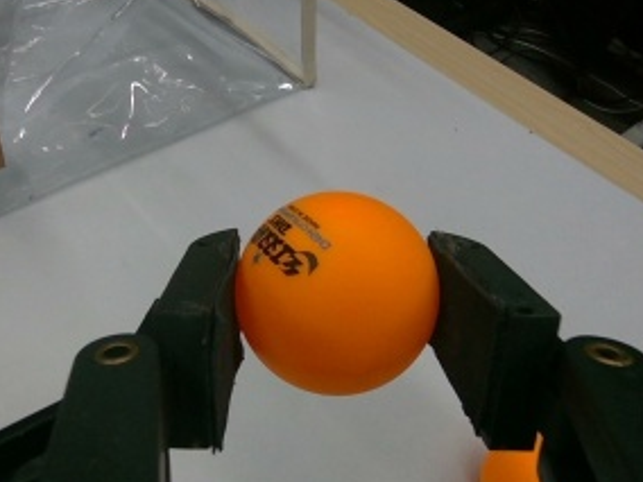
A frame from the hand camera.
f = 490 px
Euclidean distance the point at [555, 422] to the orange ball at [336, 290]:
36 millimetres.
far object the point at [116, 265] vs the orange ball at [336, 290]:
The point at [116, 265].
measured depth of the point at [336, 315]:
76 millimetres.
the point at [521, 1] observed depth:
1825 millimetres.
